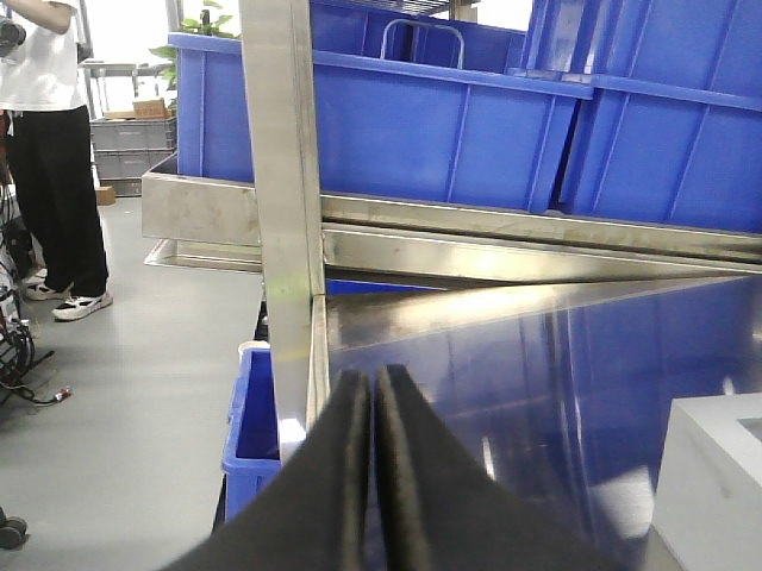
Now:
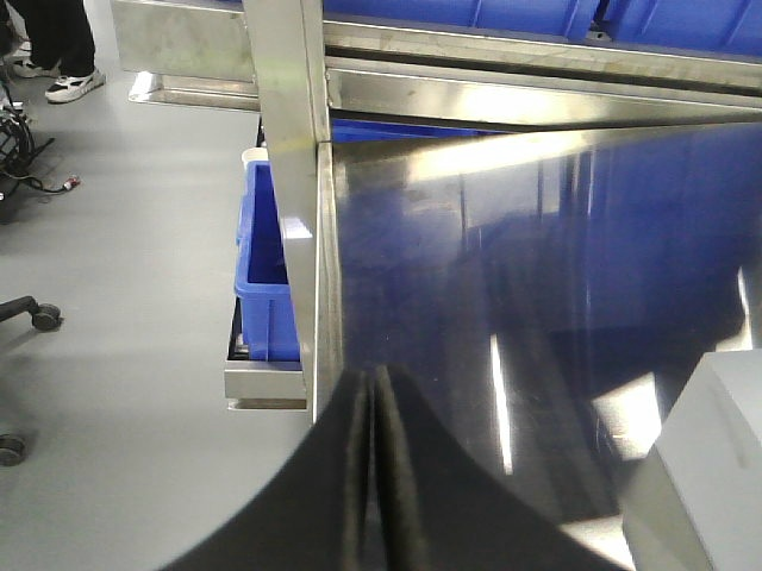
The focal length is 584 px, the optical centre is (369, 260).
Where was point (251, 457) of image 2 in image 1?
out of view
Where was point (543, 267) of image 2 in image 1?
[527, 383]
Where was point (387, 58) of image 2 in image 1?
[374, 225]
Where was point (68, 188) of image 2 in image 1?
[58, 399]
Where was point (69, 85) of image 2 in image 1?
[78, 304]
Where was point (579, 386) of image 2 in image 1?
[573, 477]
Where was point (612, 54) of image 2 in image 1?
[570, 223]
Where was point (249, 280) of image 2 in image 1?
[237, 455]
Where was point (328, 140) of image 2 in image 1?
[322, 294]
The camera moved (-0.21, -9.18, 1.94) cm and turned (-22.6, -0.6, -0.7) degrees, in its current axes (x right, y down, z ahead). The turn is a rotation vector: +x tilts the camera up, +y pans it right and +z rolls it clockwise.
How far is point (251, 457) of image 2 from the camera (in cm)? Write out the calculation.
Match in image 1: out of view, so can't triangulate
Depth by eye ≈ 119.4 cm
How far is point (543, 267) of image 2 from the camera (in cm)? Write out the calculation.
Match in image 1: (527, 383)
Lens distortion: small
Without the rotation = (527, 383) rotated by (22.6, 0.6, 0.7) degrees = (533, 152)
Parallax in y = 152 - 267 = -115 px
Pixels from centre = 152 - 260 = -108 px
Depth = (focal length · move down - pixels from centre · move ahead) / parallax = (584 · (-9.18) - (-108) · 1.94) / (-115) = (-5361.12 - (-209.52)) / (-115) = -5151.6 / (-115) = 44.8 cm
